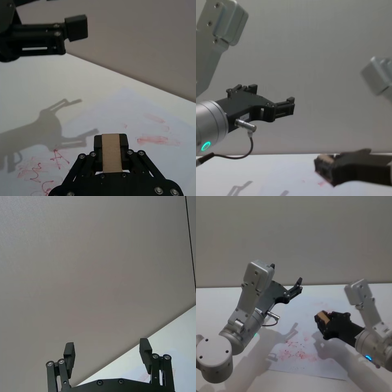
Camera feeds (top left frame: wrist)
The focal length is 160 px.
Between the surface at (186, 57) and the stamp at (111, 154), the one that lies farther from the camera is the surface at (186, 57).
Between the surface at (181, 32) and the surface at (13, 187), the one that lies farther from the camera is the surface at (181, 32).
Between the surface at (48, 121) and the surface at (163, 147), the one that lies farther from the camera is the surface at (48, 121).
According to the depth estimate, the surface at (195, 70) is 31cm from the camera.
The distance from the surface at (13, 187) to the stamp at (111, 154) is 18cm.
